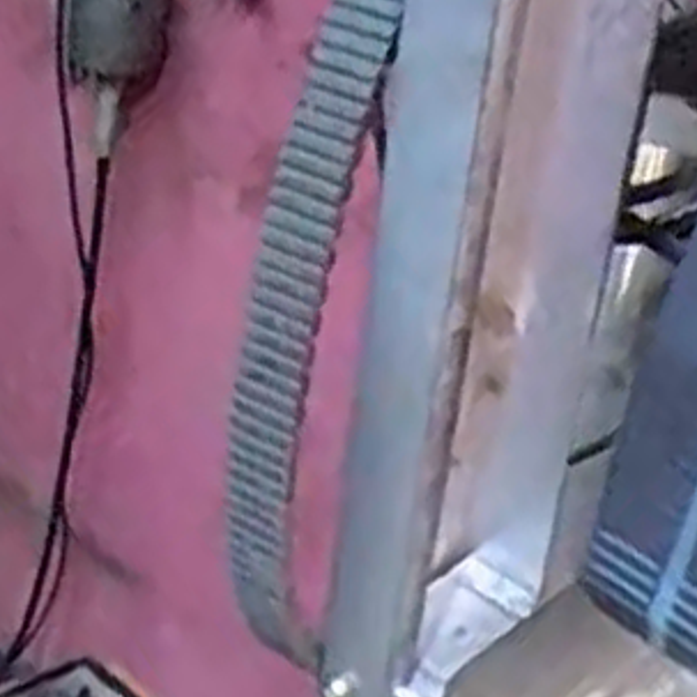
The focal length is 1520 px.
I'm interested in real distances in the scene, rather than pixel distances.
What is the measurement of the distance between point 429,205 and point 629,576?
14.3 centimetres

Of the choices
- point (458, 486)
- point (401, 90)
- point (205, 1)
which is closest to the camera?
point (401, 90)

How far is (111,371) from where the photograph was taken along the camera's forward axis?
4.960ft

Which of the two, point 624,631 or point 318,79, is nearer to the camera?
point 318,79

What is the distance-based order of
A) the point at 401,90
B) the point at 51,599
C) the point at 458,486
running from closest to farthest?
the point at 401,90 < the point at 458,486 < the point at 51,599

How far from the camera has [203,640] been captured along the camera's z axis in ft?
5.668

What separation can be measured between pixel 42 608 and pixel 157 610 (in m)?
0.126

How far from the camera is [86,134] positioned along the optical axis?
1323 mm

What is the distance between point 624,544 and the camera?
468mm

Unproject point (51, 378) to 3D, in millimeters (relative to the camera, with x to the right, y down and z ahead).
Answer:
(-388, 39, 1987)

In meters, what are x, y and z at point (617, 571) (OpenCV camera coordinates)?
(0.083, 0.069, 0.471)

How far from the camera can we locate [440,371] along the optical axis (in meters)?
0.416

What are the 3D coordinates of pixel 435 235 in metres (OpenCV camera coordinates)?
(0.023, -0.030, 0.400)

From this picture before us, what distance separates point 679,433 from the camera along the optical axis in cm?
44.6

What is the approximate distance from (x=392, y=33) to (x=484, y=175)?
0.146ft

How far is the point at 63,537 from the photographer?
1661 millimetres

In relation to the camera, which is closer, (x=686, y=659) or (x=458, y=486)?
(x=686, y=659)

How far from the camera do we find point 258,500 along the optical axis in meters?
0.445

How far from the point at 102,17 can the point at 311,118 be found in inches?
34.90

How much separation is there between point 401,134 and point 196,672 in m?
1.425

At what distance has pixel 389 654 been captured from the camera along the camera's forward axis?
470 millimetres

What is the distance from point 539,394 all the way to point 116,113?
87.2 cm

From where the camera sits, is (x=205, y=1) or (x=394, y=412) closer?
(x=394, y=412)
